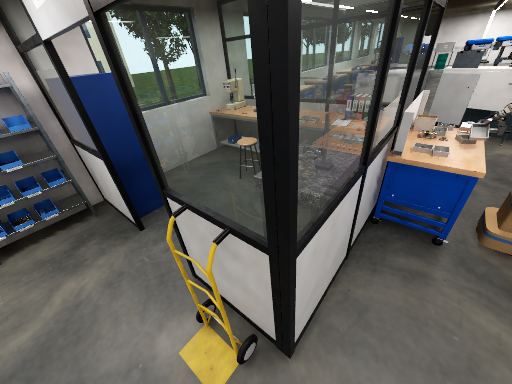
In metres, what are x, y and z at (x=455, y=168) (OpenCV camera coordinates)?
(1.684, -0.198, 1.815)

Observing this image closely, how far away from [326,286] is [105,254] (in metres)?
2.490

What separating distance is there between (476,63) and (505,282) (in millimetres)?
4466

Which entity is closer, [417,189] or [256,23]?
[256,23]

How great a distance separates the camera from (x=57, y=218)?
318.7cm

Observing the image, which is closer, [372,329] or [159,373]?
[159,373]

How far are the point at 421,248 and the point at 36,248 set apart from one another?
4541 millimetres

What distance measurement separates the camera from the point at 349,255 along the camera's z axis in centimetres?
222.6

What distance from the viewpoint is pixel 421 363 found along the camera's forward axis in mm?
1444

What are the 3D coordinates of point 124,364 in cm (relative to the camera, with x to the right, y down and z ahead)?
(-97.3, 127.7, 159.1)

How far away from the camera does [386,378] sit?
4.579 ft

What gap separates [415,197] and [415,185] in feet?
0.440

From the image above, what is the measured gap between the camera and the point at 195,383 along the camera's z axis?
1.461 meters

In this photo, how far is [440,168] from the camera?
1.881 m

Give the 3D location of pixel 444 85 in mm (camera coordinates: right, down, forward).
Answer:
(4034, -2279, 4602)

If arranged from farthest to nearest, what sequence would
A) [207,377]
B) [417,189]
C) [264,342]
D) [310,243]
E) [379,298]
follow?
[417,189], [379,298], [264,342], [207,377], [310,243]

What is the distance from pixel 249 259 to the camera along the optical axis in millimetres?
1231

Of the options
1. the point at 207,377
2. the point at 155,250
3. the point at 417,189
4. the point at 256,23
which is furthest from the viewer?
the point at 155,250

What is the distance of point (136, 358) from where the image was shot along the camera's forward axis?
1.617 m

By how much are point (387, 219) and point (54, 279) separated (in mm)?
3822

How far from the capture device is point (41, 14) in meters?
1.470

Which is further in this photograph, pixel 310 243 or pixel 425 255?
pixel 425 255

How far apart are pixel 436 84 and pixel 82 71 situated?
12.224m
